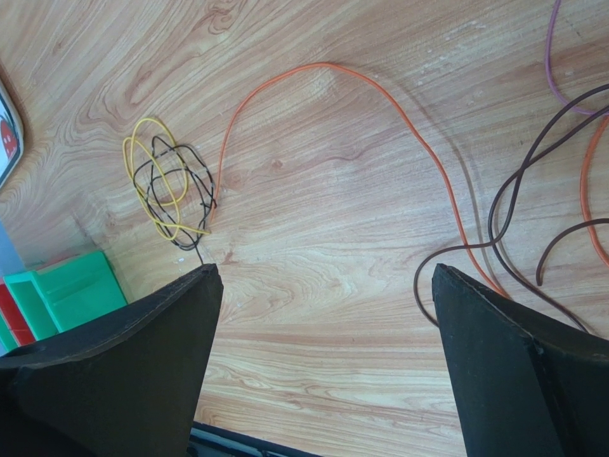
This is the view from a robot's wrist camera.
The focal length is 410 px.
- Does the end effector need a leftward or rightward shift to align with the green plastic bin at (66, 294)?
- Left
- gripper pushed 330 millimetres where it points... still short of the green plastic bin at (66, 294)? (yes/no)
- No
